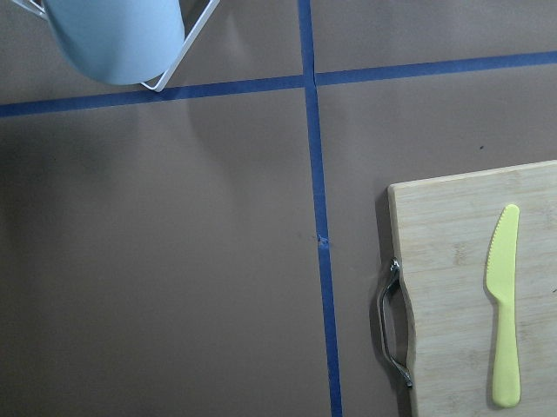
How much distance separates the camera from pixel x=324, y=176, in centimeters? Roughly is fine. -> about 33 centimeters
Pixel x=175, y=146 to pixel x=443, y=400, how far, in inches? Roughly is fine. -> about 12 inches
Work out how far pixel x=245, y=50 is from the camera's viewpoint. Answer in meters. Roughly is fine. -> about 0.32 meters
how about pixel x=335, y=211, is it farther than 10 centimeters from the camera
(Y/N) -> Y
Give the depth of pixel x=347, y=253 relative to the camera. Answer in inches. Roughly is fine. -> about 13 inches
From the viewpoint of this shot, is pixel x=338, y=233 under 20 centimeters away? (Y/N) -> N
